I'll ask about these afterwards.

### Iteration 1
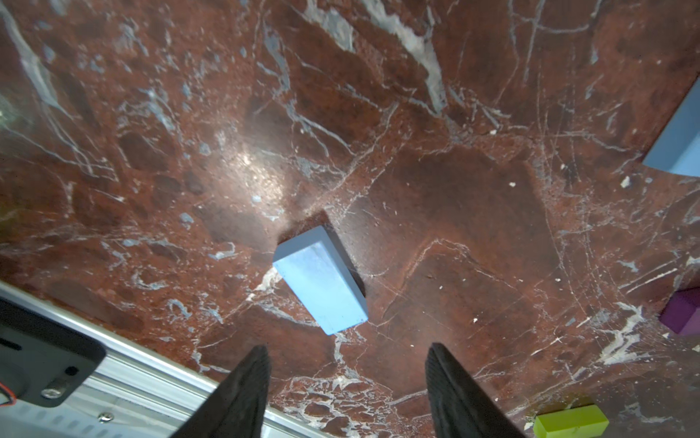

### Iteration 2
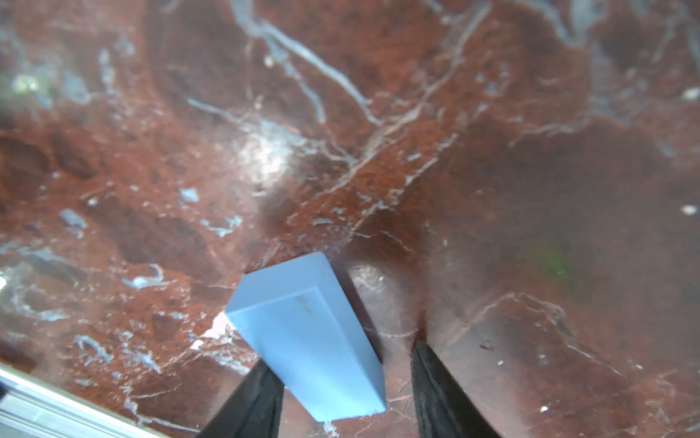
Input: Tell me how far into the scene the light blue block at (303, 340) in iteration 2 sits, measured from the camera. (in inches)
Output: About 2.8 inches.
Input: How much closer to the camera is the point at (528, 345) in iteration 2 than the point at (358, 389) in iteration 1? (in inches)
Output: 4.6 inches.
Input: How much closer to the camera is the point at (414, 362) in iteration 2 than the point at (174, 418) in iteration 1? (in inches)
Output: 4.4 inches.
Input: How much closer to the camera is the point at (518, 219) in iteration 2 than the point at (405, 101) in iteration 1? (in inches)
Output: 1.6 inches.
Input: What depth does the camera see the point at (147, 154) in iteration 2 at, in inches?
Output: About 2.4 inches.
